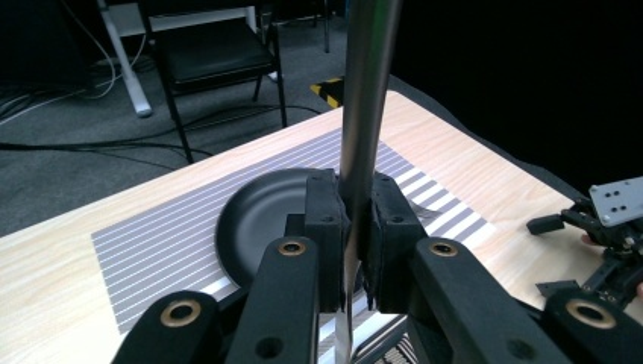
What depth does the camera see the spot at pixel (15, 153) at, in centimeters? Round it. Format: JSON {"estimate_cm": 143}
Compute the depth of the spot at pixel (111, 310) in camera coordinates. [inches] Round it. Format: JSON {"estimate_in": 14}
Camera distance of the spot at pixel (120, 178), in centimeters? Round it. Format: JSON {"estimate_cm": 136}
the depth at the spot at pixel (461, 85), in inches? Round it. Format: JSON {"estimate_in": 39}
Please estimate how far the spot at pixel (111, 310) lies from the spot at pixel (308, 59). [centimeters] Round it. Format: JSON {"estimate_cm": 200}
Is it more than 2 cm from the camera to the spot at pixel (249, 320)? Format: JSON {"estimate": true}
